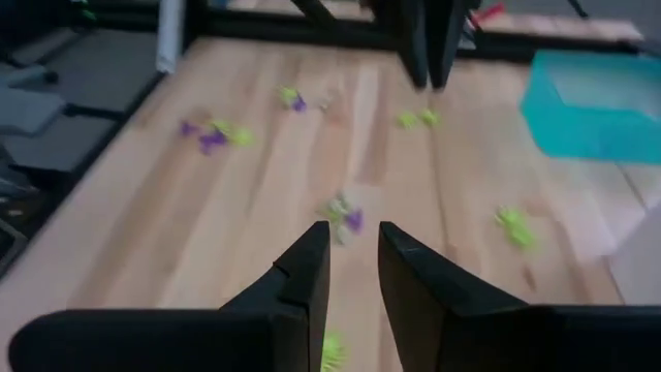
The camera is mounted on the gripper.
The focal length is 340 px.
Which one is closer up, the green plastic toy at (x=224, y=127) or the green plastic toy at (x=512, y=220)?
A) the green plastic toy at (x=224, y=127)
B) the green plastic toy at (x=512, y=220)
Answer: B) the green plastic toy at (x=512, y=220)
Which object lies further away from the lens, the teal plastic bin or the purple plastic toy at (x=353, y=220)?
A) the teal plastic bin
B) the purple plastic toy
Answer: A) the teal plastic bin
